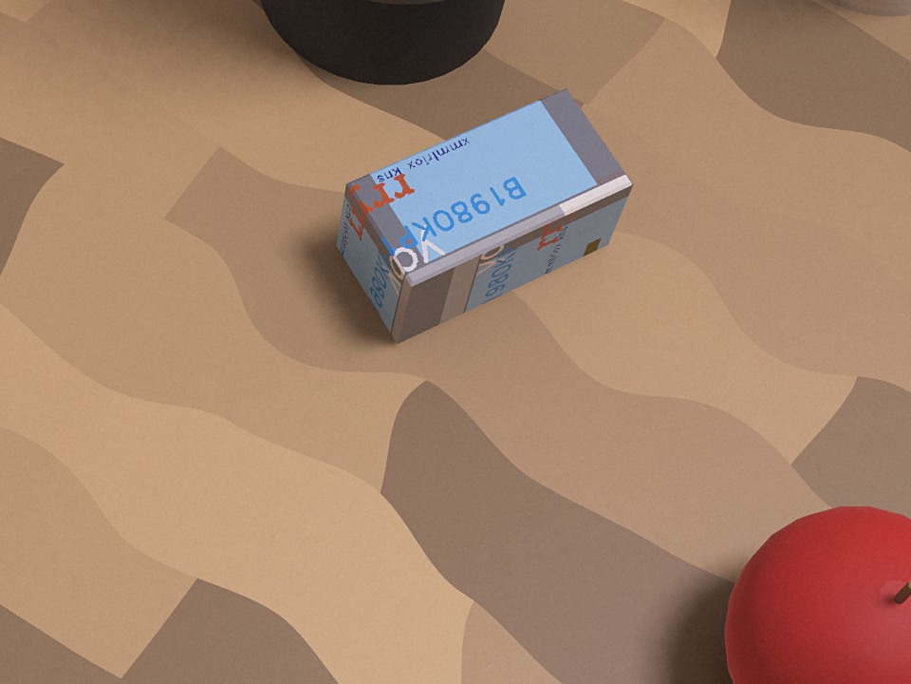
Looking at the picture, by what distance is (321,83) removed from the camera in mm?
568

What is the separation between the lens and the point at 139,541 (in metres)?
0.498

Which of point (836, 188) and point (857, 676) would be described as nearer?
point (857, 676)

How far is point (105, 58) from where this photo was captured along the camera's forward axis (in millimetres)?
562

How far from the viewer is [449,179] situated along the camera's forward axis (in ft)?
1.698

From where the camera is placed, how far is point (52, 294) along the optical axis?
526mm

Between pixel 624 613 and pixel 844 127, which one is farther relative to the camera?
pixel 844 127

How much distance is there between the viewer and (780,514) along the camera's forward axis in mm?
526

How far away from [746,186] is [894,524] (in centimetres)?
13.9

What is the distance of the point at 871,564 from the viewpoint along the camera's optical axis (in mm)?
457

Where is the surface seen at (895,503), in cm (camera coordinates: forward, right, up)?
(53.2, 12.1, -4.4)

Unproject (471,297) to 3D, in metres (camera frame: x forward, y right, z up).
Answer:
(0.532, 0.004, 0.012)

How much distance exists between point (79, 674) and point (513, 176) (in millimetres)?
173

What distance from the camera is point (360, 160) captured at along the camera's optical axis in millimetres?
558

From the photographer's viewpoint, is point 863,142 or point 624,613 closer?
point 624,613

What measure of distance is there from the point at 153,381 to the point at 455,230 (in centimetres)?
9.1

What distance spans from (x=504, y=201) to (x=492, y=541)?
91 mm
